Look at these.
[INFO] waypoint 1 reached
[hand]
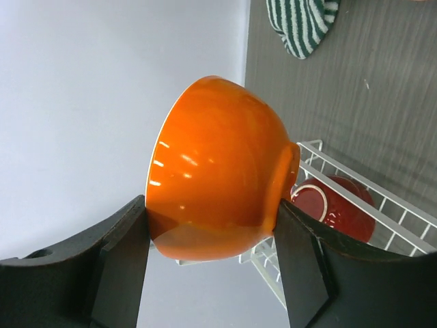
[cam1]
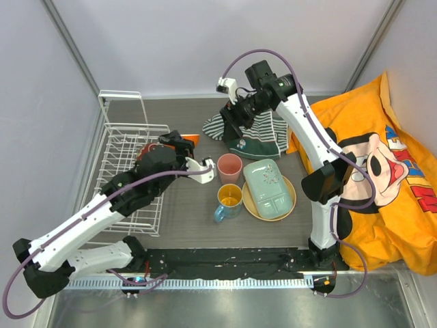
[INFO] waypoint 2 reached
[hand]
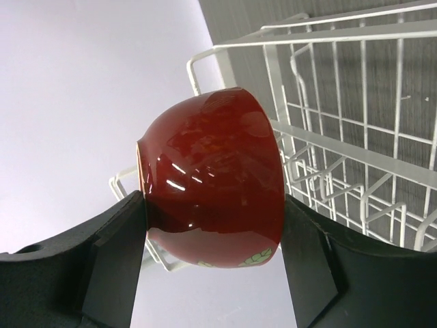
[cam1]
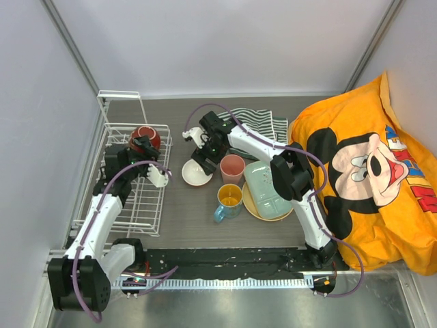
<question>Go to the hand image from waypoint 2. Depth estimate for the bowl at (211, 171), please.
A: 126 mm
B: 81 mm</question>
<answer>A: 126 mm</answer>
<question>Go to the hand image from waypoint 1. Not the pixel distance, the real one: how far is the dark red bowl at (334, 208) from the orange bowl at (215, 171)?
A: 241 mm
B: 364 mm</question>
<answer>A: 241 mm</answer>
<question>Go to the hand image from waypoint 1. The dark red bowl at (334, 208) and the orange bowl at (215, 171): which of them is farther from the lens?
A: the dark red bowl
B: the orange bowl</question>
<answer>A: the dark red bowl</answer>
